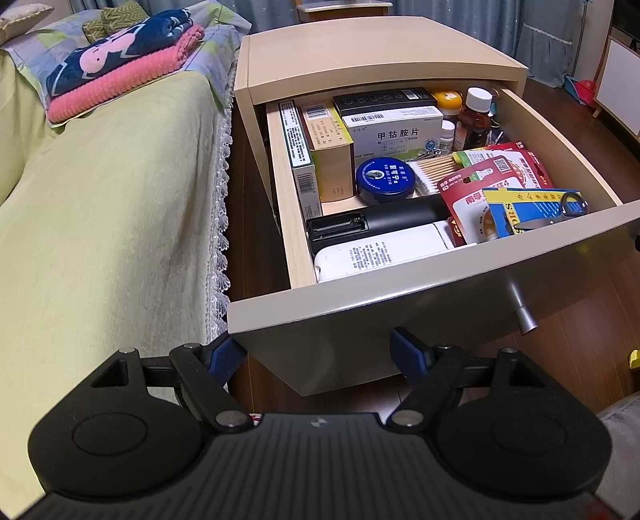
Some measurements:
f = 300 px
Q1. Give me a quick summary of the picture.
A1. A black gripper is in front of a pulled-out cabinet drawer full of small boxes, bottles and packets, beside a seat or bed with a pale green cover and folded textiles on it.

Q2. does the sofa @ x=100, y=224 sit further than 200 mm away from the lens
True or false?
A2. True.

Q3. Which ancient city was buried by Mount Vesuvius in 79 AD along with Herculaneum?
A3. Pompeii was buried in that eruption.

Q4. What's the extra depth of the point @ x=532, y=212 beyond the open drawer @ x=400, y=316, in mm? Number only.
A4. 86

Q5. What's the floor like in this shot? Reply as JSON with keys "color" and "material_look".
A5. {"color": "dark brown", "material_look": "wood planks"}

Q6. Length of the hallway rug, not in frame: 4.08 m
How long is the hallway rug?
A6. The hallway rug is 4.08 m long.

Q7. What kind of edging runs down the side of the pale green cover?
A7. It has a white, scalloped lace-like trim.

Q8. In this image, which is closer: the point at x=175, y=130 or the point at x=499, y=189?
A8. point at x=499, y=189

